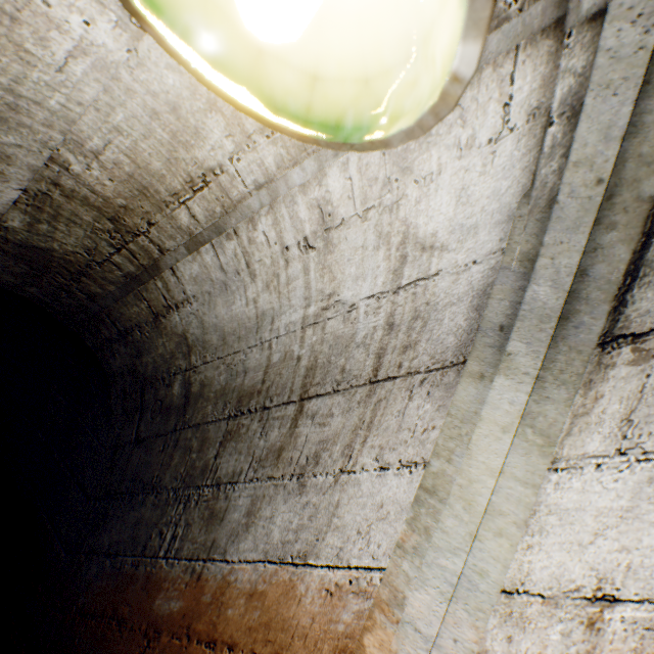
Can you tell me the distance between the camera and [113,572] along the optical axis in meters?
1.67

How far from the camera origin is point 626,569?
2.33ft

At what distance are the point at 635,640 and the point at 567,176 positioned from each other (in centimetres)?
101

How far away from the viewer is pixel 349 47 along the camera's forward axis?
499 mm

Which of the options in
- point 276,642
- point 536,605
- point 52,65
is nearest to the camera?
point 52,65

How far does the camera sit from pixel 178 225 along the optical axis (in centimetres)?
113

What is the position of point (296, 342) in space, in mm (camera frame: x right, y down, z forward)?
(-117, 61, 1270)

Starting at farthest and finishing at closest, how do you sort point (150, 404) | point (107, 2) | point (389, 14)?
point (150, 404), point (107, 2), point (389, 14)

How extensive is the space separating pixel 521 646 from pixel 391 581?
317 millimetres

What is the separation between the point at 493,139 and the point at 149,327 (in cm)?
152

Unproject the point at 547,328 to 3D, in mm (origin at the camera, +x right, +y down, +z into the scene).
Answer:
(550, 4, 817)

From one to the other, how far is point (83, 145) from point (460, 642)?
1618mm

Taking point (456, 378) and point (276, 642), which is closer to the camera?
point (456, 378)

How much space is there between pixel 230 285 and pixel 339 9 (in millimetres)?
954

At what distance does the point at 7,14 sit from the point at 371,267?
96 centimetres

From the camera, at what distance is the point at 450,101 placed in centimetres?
39

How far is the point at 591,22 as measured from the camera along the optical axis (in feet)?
2.10

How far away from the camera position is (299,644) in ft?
3.48

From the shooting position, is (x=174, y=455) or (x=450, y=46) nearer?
(x=450, y=46)

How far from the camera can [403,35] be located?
0.44 meters

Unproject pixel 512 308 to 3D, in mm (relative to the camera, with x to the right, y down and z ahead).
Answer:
(505, -51, 890)

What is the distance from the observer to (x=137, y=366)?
1717 millimetres

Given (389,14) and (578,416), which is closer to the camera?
(389,14)
